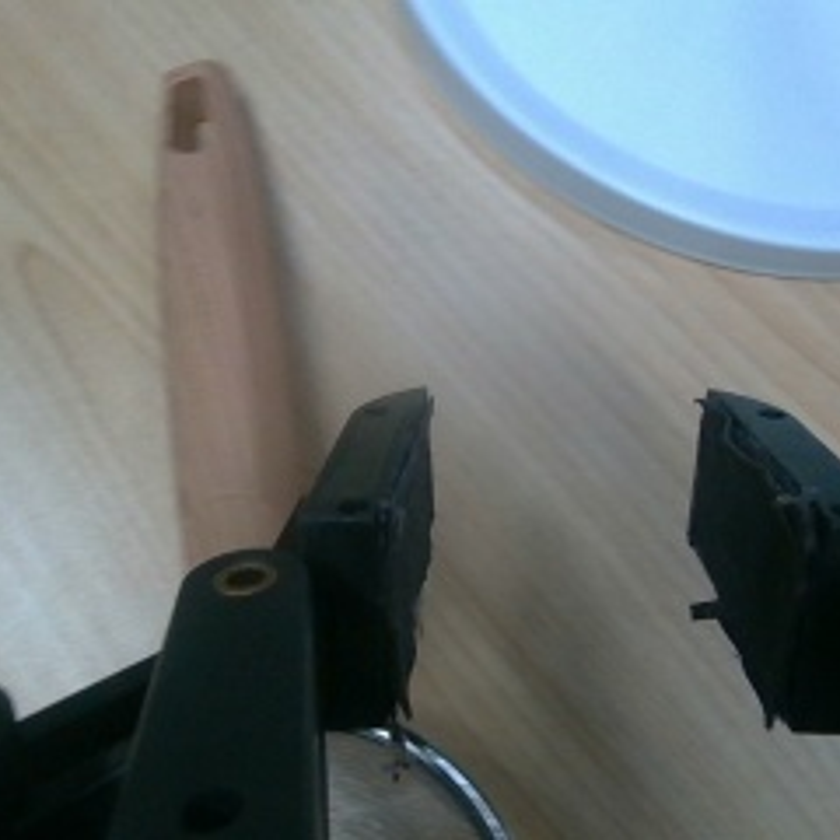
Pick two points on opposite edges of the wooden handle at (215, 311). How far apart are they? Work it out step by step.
True size ≈ 2.0 cm
Edges: (167, 316), (278, 305)
Size in pixels = √((278 - 167)² + (316 - 305)²) = 112 px
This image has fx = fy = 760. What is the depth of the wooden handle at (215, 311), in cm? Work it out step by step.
Distance = focal length × true size / size in pixels = 760 × 2.0 / 112 = 13.6 cm
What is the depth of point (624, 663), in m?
0.151
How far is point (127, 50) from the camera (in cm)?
18.2
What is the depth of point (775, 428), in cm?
8.8
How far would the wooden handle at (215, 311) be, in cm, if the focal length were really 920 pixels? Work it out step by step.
Distance = focal length × true size / size in pixels = 920 × 2.0 / 112 = 16.4 cm
